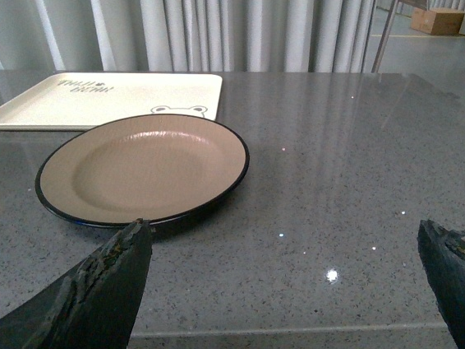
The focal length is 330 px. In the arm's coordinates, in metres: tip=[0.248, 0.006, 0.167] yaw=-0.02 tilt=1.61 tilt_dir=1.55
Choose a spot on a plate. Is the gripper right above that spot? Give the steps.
Plate: pixel (156, 168)
Where the gripper would land: below the image
Gap right in the image ≈ -0.128 m
Gap up in the image ≈ 0.272 m
Image right, in the arm's axes = (cos(yaw), sin(yaw)) = (cos(-0.02), sin(-0.02)) = (1.000, -0.020)
Image up, in the arm's axes = (-sin(yaw), cos(yaw)) = (0.020, 1.000)
Move = gap right * image right + gap up * image up = -0.128 * (1.000, -0.020) + 0.272 * (0.020, 1.000) = (-0.123, 0.275) m
New position = tip + move = (0.248, 0.006) + (-0.123, 0.275) = (0.125, 0.281) m
Length of the move = sqrt((-0.123)^2 + 0.275^2) = 0.301 m
Lined up (within 0.02 m)? 0.301 >= 0.02, so no
